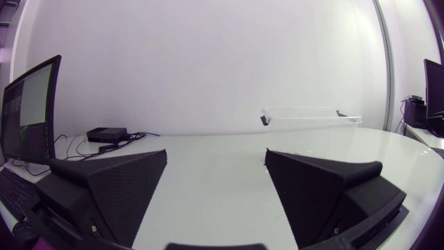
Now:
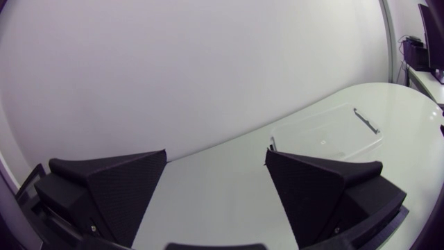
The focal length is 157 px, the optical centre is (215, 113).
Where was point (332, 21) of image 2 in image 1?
[339, 64]
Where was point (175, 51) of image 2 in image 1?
[208, 41]
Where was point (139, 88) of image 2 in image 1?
[168, 58]
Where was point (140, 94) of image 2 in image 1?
[166, 63]
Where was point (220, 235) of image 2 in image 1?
[186, 188]
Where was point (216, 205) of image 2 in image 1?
[191, 167]
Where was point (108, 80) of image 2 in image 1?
[146, 42]
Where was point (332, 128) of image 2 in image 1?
[320, 144]
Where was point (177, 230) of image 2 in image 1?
hidden
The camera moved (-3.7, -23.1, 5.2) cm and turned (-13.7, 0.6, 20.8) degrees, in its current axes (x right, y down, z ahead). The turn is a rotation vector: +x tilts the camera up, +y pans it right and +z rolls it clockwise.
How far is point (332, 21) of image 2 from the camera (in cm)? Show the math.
In image 1: (339, 64)
Lens distortion: too large to triangulate
Depth ≈ 54.2 cm
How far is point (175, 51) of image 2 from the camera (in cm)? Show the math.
In image 1: (208, 41)
Lens distortion: too large to triangulate
Depth ≈ 56.4 cm
